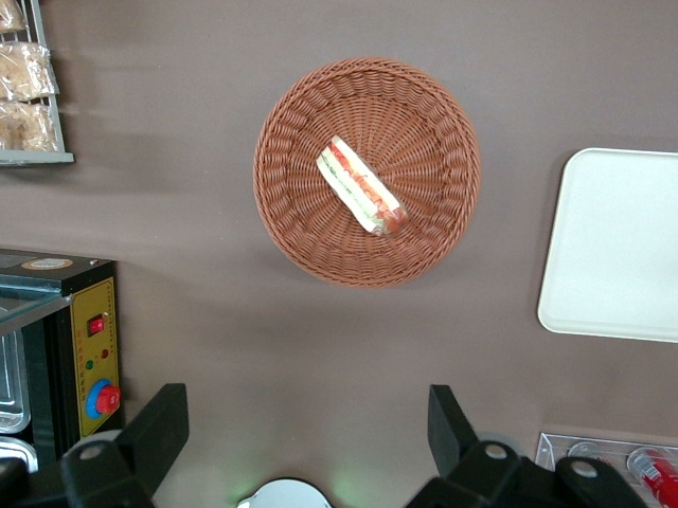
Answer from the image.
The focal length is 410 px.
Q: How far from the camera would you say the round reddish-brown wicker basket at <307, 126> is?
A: 22.2 in
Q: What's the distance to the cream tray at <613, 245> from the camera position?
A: 22.7 in
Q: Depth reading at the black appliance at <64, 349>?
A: 21.3 in
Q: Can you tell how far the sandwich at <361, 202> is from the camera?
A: 19.1 in
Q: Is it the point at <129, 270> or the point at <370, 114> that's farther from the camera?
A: the point at <129, 270>
